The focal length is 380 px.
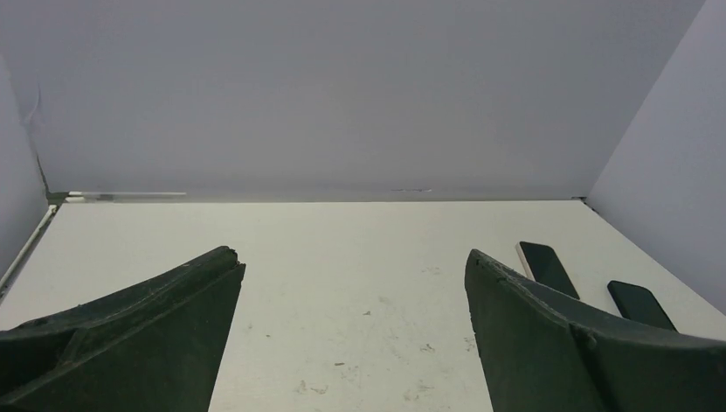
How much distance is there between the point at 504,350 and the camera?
0.104 metres

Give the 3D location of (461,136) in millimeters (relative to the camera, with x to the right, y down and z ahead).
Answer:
(205, -145, 788)

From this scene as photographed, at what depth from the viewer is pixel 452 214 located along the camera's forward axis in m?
0.795

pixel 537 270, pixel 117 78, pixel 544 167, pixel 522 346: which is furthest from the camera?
pixel 544 167

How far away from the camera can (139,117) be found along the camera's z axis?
60.9cm

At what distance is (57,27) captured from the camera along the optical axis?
0.513 metres

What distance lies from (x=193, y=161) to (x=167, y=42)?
202 millimetres

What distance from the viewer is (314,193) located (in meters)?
0.783

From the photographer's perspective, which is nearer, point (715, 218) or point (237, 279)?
point (237, 279)

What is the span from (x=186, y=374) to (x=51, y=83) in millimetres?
644

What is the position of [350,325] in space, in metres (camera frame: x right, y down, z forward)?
(-0.017, 0.163, 0.513)

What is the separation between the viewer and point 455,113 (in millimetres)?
751

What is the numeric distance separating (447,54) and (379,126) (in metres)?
0.175

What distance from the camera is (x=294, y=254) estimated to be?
2.007 ft

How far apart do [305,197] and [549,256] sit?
488mm

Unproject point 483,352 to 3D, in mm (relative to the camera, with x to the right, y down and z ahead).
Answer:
(40, 48, 123)

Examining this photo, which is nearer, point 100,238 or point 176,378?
point 176,378

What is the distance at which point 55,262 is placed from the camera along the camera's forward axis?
516 mm

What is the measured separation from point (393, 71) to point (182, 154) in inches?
15.74

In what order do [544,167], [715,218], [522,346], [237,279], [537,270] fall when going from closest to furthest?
[522,346] < [237,279] < [537,270] < [715,218] < [544,167]

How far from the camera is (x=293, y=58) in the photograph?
0.613 meters

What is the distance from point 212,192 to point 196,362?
65.8cm

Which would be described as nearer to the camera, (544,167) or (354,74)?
(354,74)
